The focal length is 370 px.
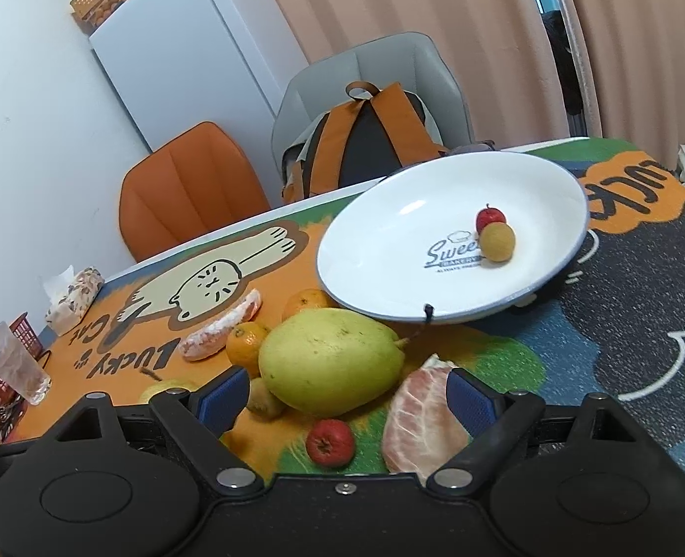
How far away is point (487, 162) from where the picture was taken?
30.1cm

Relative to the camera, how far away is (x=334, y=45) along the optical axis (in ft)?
4.06

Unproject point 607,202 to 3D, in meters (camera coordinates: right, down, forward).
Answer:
(0.220, -0.064, 0.245)

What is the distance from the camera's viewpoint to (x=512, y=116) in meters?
1.26

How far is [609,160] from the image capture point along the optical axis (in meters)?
0.28

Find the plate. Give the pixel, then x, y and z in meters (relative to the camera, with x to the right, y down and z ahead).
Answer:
(385,253), at (0.035, -0.020, 0.301)

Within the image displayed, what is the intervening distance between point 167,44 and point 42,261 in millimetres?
736

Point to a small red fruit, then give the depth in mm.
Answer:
(329, 441), 174 mm

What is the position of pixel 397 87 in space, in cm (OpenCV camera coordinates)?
(10.5, -36.6, 63.5)

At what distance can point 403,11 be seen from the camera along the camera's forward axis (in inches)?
43.13

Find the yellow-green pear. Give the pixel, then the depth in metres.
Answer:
(329, 360), 0.181 metres

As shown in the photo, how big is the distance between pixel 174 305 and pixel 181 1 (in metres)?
0.97

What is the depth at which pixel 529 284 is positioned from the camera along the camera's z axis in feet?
0.61

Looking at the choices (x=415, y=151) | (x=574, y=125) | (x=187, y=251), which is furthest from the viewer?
(x=574, y=125)

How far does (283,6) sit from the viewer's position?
1.15 metres

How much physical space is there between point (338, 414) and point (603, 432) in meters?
0.14

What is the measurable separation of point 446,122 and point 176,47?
85.8 centimetres

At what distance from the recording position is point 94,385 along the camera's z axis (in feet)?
1.20

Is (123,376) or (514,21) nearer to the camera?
(123,376)

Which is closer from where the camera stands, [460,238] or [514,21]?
[460,238]

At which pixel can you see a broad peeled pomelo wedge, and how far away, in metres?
[421,419], 0.163 metres
